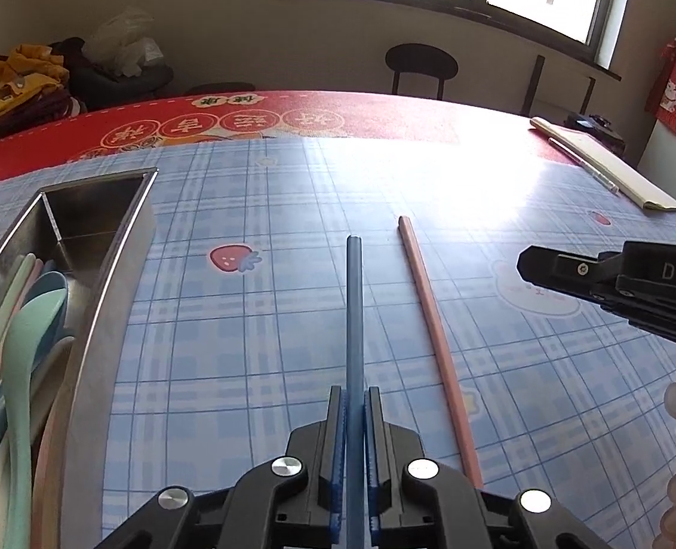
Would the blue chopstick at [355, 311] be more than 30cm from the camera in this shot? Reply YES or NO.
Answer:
NO
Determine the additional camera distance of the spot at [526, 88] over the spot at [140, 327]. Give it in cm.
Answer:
106.7
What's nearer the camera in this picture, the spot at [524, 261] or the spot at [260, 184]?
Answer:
spot at [524, 261]
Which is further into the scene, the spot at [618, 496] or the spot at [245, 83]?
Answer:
spot at [245, 83]
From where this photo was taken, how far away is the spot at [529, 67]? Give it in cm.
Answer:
117.3
